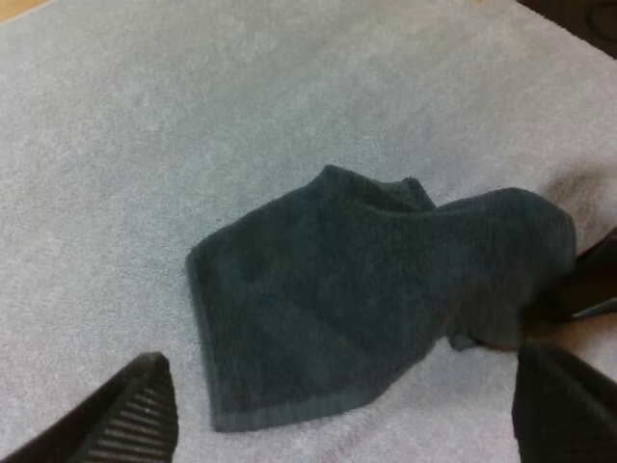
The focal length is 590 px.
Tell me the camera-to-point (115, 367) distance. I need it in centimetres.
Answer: 39.6 cm
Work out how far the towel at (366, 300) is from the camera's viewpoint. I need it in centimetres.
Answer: 41.9 cm
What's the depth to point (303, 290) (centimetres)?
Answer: 43.2 cm
